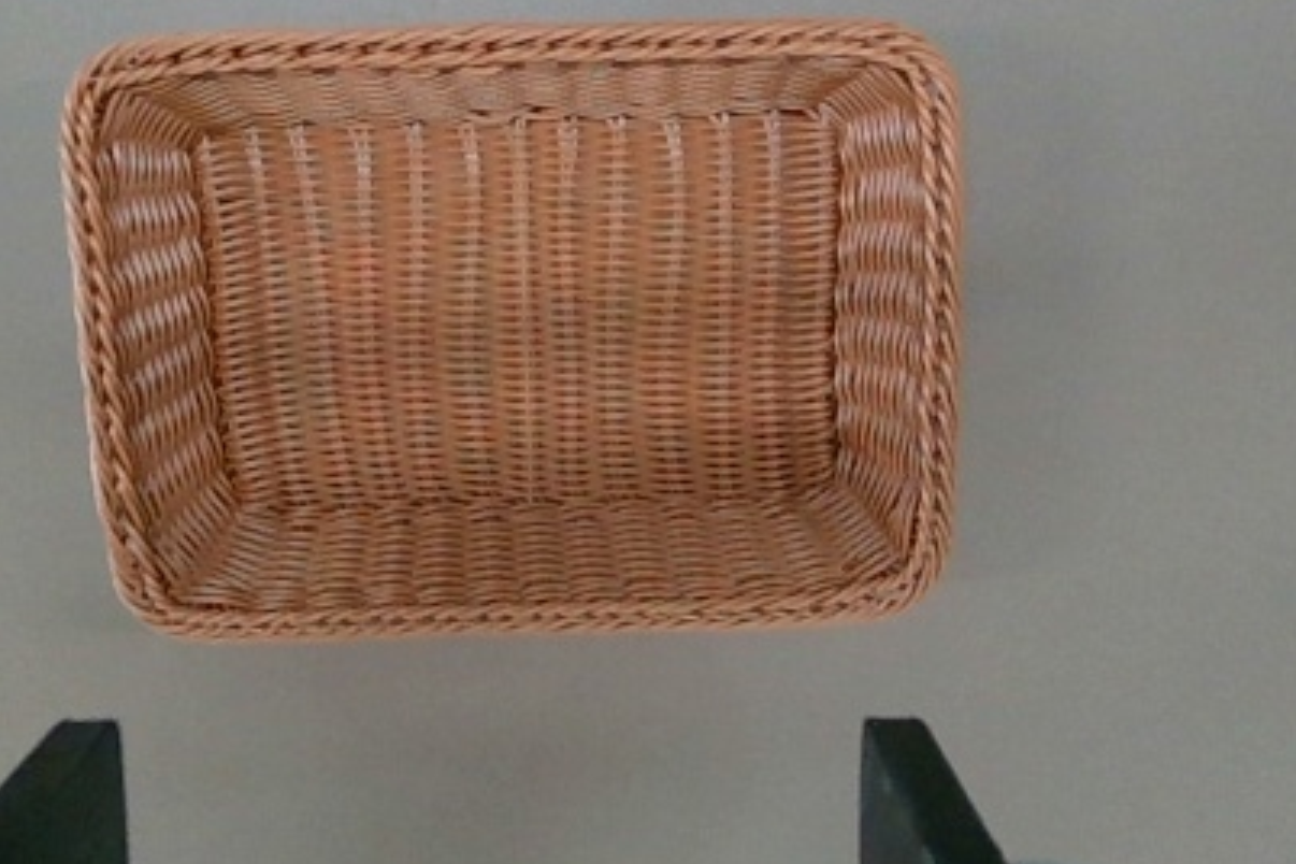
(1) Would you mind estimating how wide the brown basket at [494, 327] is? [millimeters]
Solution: 239
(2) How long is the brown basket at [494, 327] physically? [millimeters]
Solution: 338
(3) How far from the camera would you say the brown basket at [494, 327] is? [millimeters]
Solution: 543
